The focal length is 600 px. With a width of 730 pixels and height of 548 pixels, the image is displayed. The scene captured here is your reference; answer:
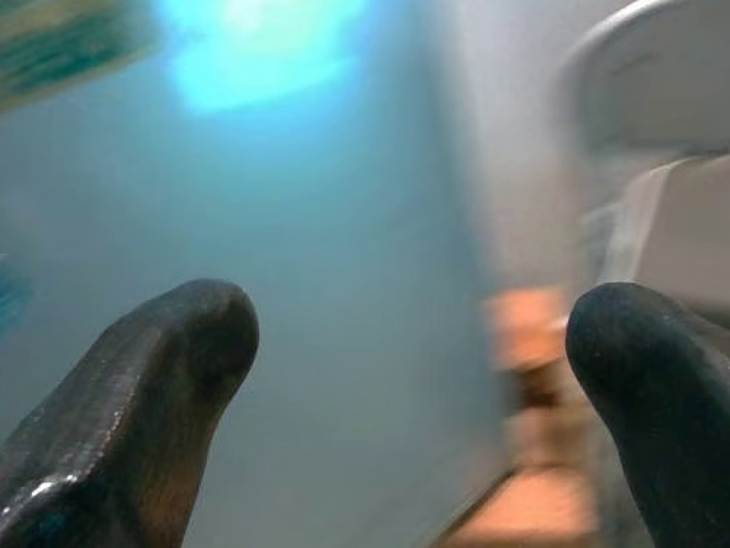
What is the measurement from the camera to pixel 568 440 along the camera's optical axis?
0.814m

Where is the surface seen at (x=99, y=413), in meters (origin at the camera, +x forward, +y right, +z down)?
(0.063, -0.028, 0.015)

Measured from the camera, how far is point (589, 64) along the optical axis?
46.0 cm

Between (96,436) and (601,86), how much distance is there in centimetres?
49.8

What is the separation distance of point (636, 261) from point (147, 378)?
69.9 centimetres

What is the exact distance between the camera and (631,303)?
0.090 meters

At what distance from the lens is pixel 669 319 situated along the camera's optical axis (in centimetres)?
8.2

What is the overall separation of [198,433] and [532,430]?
0.824m

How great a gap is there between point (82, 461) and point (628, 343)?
0.071 meters

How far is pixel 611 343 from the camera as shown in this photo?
87mm

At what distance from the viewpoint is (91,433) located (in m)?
0.061

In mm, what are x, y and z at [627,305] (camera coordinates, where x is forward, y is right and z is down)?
(90, 40, 5)

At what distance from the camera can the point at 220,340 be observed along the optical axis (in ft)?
0.281

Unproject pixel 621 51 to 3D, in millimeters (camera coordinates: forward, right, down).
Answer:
(440, 193, -167)

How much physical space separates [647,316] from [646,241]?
69.1 cm

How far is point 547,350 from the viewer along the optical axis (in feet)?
2.917

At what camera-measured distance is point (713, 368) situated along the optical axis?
6.9 centimetres

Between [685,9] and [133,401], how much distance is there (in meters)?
0.451
